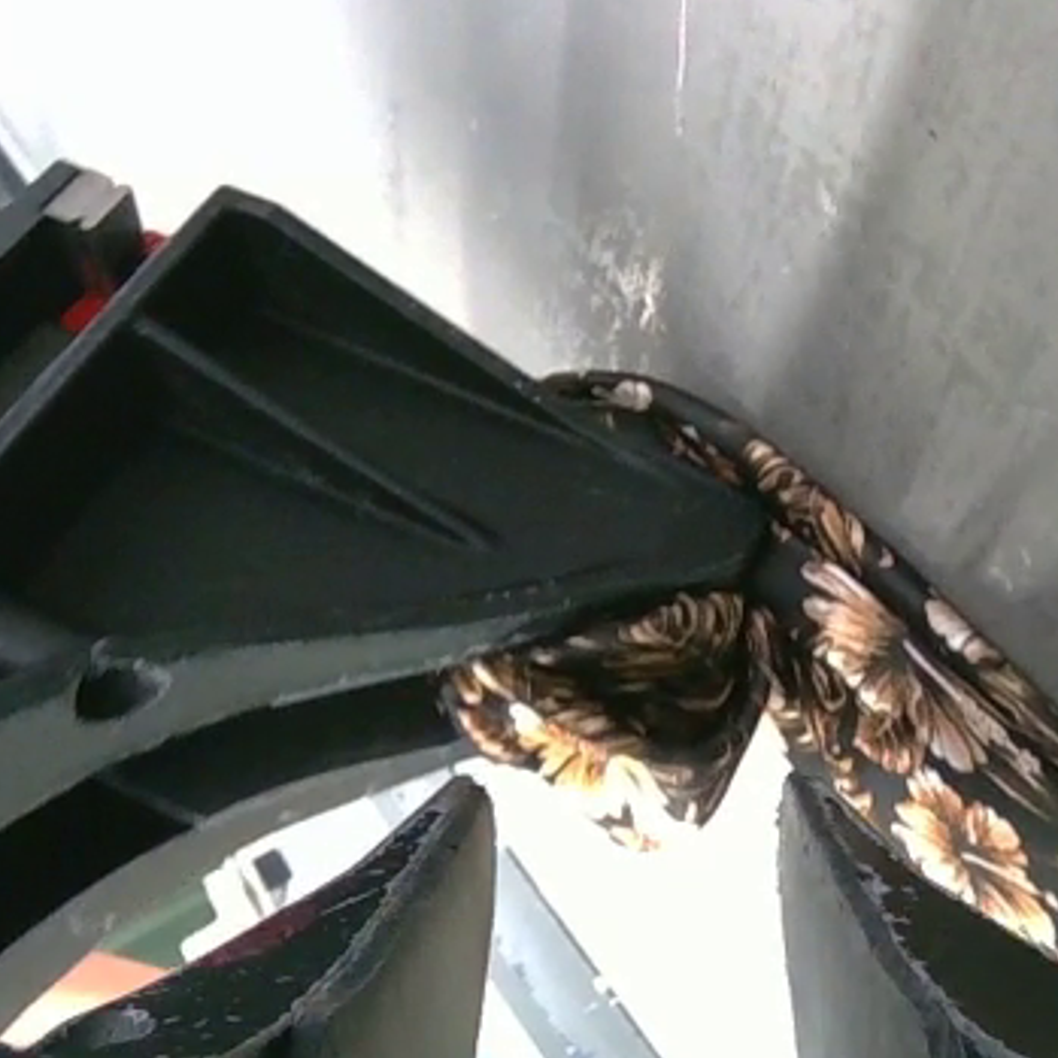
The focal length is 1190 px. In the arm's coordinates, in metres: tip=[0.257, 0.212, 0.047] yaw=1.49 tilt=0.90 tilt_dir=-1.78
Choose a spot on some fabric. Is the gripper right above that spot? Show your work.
Fabric: at (892, 701)
Spot straight below the gripper: (638, 798)
Error right in the image ≈ 0.016 m
Error up in the image ≈ 0.013 m
Image right, in the arm's axes = (cos(yaw), sin(yaw)) = (cos(1.49), sin(1.49)) = (0.081, 0.997)
Image up, in the arm's axes = (-sin(yaw), cos(yaw)) = (-0.997, 0.081)
Move = error right * image right + error up * image up = 0.016 * (0.081, 0.997) + 0.013 * (-0.997, 0.081) = (-0.012, 0.017) m
New position = tip + move = (0.257, 0.212) + (-0.012, 0.017) = (0.245, 0.229) m
Length of the move = sqrt((-0.012)^2 + 0.017^2) = 0.021 m
Lined up (within 0.02 m)? 0.021 >= 0.02, so no
